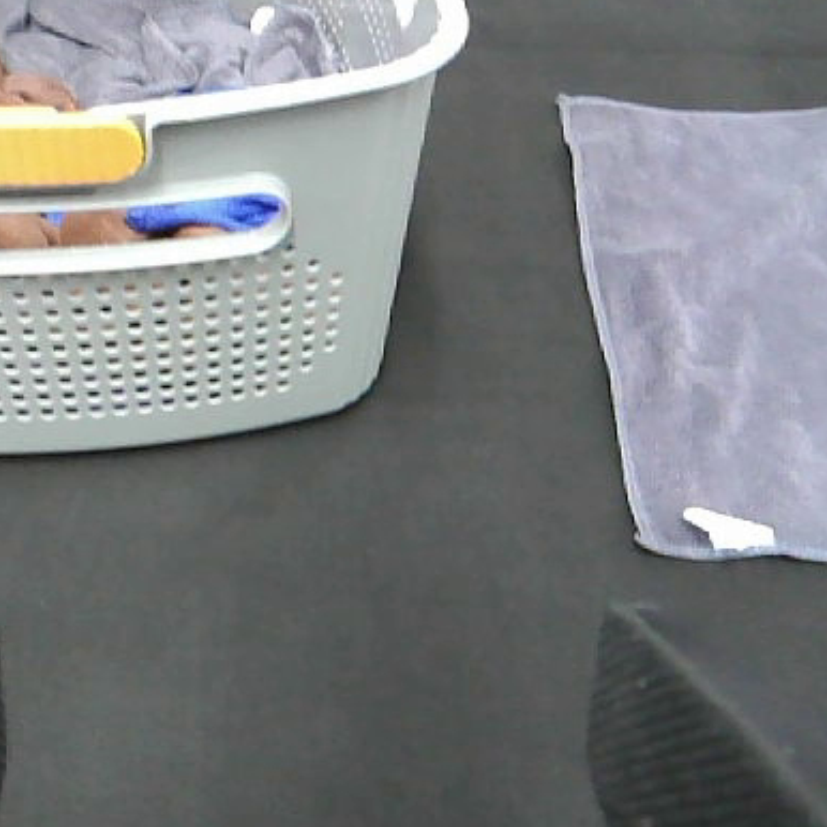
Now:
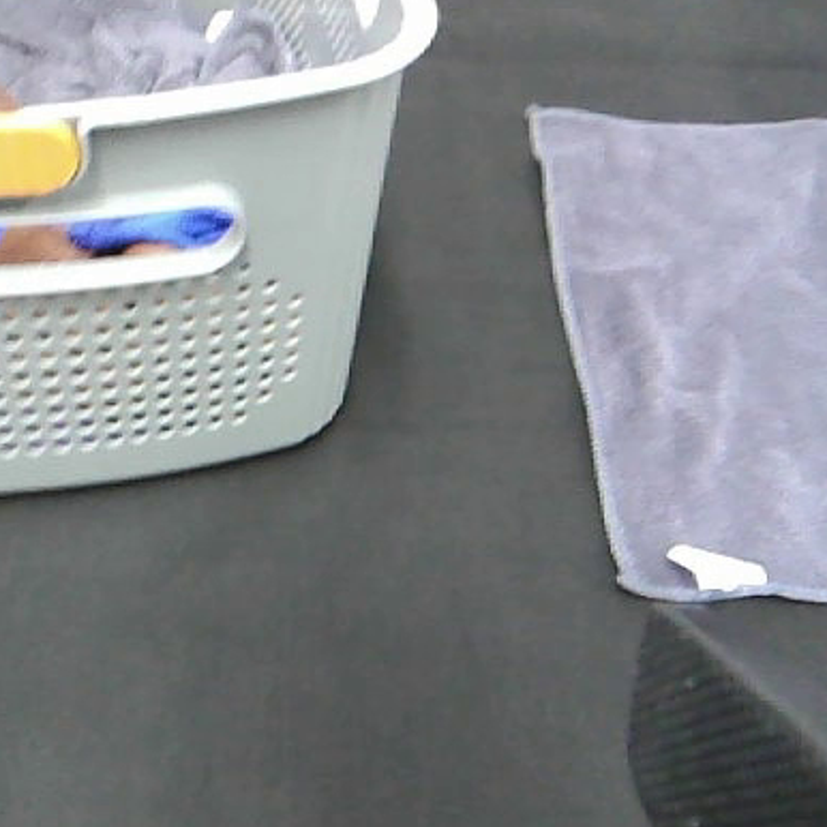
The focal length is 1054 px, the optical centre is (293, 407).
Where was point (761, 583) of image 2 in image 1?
[772, 544]
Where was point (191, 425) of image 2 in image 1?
[238, 392]
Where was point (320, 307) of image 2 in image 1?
[358, 285]
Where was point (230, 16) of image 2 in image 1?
[272, 11]
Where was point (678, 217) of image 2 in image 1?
[701, 201]
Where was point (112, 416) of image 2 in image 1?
[166, 383]
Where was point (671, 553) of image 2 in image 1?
[687, 515]
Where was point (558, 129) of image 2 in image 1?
[587, 117]
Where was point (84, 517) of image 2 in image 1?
[139, 476]
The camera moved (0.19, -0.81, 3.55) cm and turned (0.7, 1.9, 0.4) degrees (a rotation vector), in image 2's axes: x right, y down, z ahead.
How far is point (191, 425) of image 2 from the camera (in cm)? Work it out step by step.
Same point in image 1: (238, 392)
Lens distortion: small
Corrected for the turn = (238, 392) rotated by (-0.7, -1.9, -0.4) degrees = (203, 405)
Shift in y = 405 − 425 = -20 px
Pixels from centre = 405 − 407 = -2 px
Depth = (focal length × move down − pixels from centre × move ahead) ÷ shift = (1054 × (-0.81) − (-2) × 3.55) ÷ (-20) = (-853.74 − (-7.1)) ÷ (-20) = -846.64 ÷ (-20) = 42.3 cm
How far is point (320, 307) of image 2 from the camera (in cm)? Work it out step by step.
Same point in image 1: (358, 285)
Lens distortion: small
Corrected for the turn = (358, 285) rotated by (-0.7, -1.9, -0.4) degrees = (322, 298)
Shift in y = 298 − 307 = -9 px, too small to triangulate
Depth ≈ 40.2 cm
